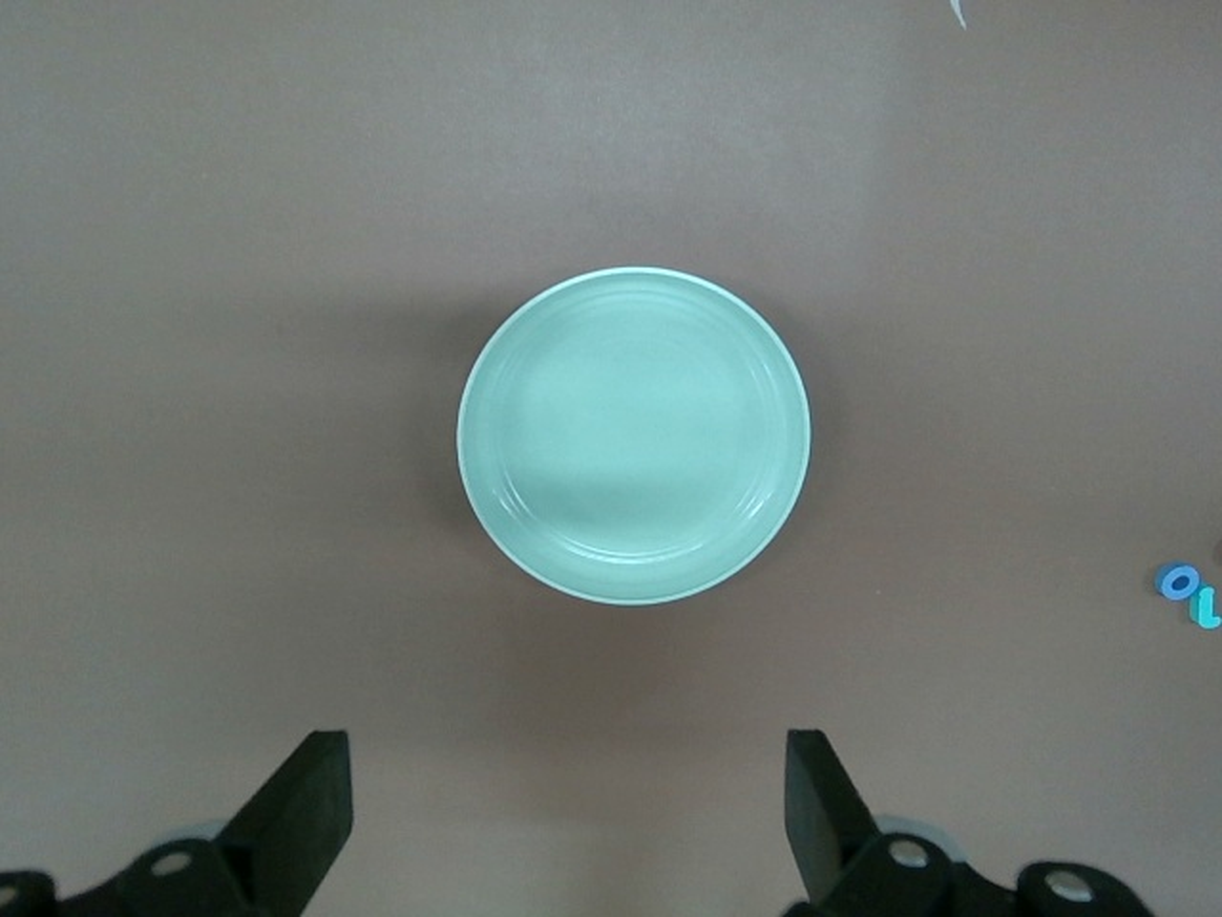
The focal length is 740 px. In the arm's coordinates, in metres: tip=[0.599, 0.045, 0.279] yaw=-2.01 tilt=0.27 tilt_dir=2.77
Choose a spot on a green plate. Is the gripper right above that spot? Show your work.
Green plate: at (634, 415)
Where the gripper would land: (589, 402)
Error right in the picture ≈ 0.026 m
Error up in the picture ≈ -0.009 m
Picture right, in the arm's axes = (cos(yaw), sin(yaw)) = (cos(-2.01), sin(-2.01)) = (-0.425, -0.905)
Picture up, in the arm's axes = (-sin(yaw), cos(yaw)) = (0.905, -0.425)
Move = error right × picture right + error up × picture up = 0.026 × (-0.425, -0.905) + (-0.009) × (0.905, -0.425) = (-0.019, -0.020) m
Target = tip + move = (0.599, 0.045) + (-0.019, -0.020) = (0.580, 0.025) m
Distance to move = √((-0.019)² + (-0.020)²) = 0.028 m
Lined up (within 0.02 m)? 0.028 ≥ 0.02, so no
